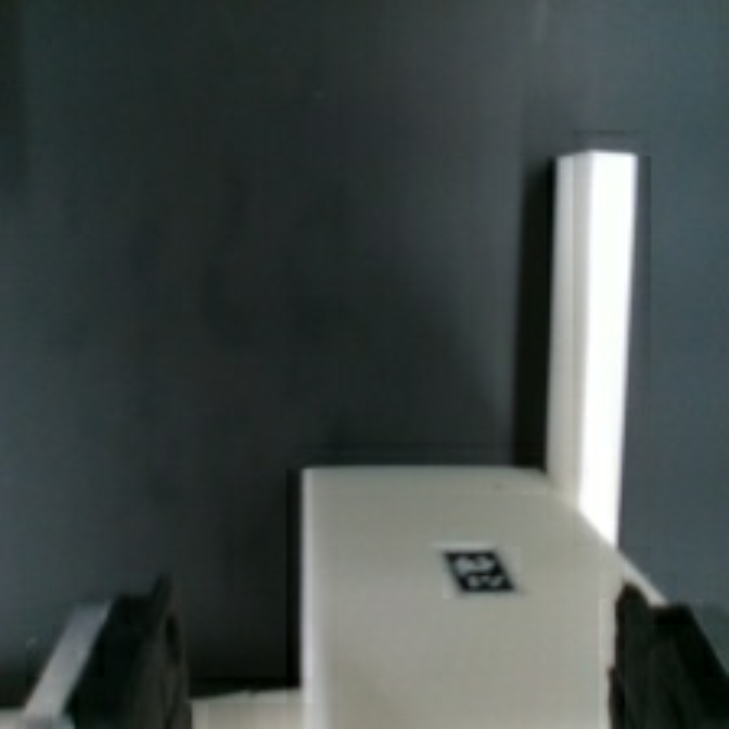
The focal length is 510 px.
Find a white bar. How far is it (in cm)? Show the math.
Pixel: (597, 190)
Endpoints: (551, 345), (625, 348)
Span in the image = √((625 − 551)² + (348 − 345)²) = 74 px
Real span ≈ 3.4 cm
Distance = focal length × real span ÷ span in the image = 510 × 3.4 ÷ 74 = 23.4 cm
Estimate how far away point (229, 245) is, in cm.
23.2
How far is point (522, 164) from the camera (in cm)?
25.0
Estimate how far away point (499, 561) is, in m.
0.19
